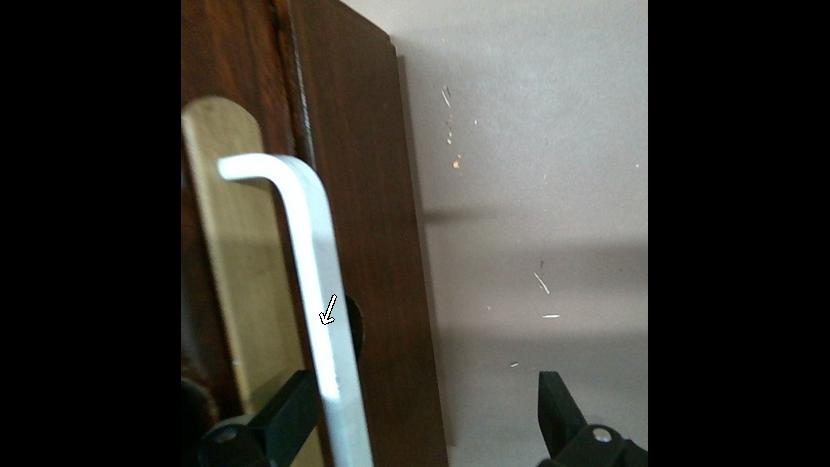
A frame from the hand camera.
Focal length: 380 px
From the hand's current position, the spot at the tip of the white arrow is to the left.
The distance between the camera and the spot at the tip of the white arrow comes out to 12.3 centimetres.
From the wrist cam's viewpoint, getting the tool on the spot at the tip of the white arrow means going up.
